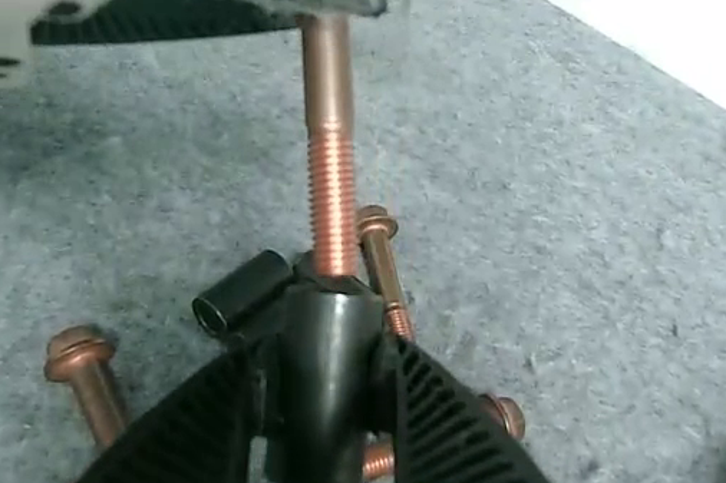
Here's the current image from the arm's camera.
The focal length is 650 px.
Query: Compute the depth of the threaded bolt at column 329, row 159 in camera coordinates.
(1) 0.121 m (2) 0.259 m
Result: 1
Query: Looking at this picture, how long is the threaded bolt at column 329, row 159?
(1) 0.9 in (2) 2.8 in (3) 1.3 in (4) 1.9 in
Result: 4
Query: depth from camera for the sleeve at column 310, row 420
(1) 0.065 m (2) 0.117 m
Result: 2
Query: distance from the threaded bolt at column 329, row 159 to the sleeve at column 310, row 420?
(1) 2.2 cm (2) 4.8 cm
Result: 2
